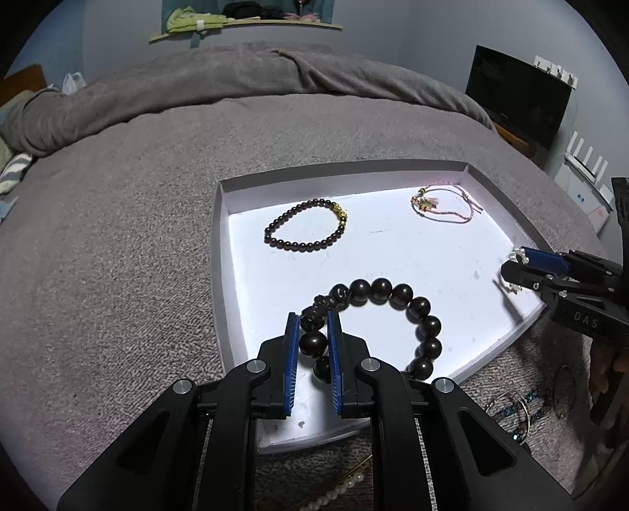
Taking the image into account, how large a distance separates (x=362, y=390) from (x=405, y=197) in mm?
212

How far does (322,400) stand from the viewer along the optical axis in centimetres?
11.4

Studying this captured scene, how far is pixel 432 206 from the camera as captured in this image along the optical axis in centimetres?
22.7

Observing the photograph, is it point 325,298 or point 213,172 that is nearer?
point 325,298

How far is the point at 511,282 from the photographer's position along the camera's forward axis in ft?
0.50

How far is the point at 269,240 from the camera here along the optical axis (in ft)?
0.60

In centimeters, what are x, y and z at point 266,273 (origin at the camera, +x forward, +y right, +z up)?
(16.7, -3.3, -0.9)

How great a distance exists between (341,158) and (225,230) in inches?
7.08

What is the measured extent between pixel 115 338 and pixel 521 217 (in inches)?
15.28

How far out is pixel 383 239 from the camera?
7.66 inches

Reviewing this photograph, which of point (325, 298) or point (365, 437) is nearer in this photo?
point (365, 437)

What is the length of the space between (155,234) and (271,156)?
6.53 inches

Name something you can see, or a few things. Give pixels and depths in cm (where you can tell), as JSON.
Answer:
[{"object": "grey blanket", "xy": [117, 235], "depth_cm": 17.8}, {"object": "teal chain", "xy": [511, 412]}, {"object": "shallow white tray", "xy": [220, 251], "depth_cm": 15.0}, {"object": "pink cord bracelet", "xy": [444, 204]}, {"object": "pearl strand", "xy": [334, 495]}, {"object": "TV", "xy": [518, 98]}]

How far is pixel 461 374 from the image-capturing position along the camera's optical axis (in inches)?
4.34

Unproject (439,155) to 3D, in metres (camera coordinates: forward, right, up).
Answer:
(0.331, 0.204, 0.170)

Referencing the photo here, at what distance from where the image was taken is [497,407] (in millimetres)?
103

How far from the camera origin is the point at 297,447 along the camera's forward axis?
0.08 m

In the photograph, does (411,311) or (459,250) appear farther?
(459,250)
